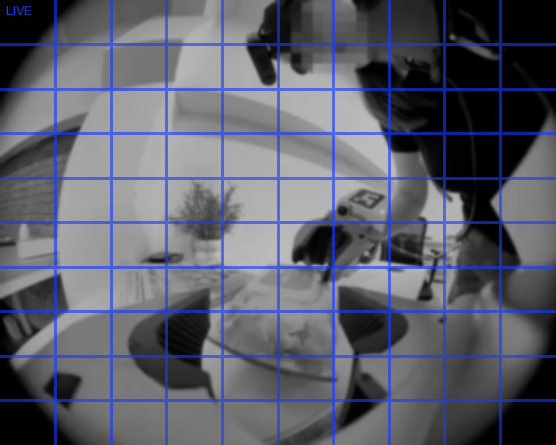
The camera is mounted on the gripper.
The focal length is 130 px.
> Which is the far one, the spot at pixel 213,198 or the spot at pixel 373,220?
the spot at pixel 213,198
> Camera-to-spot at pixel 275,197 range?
71.7 cm
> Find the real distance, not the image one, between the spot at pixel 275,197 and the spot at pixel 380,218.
58.8 cm
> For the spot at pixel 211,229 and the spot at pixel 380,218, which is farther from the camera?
the spot at pixel 211,229
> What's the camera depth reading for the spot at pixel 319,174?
86.2 cm
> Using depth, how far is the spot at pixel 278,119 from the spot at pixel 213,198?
60.1 cm
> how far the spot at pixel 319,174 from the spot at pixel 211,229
78.2 cm
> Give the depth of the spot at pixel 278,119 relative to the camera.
61.6 cm
